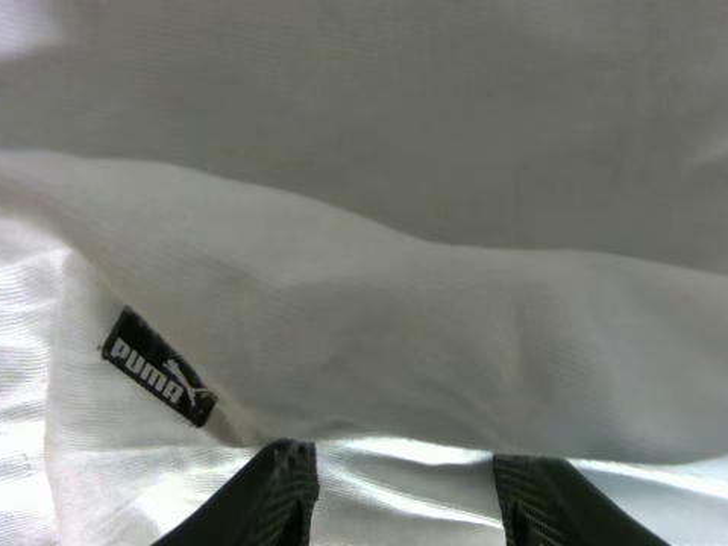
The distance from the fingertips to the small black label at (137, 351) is 56mm.
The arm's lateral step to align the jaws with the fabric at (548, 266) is 27mm to the right.
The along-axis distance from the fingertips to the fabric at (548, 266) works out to 9mm.
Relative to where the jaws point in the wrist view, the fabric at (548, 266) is 35mm up.
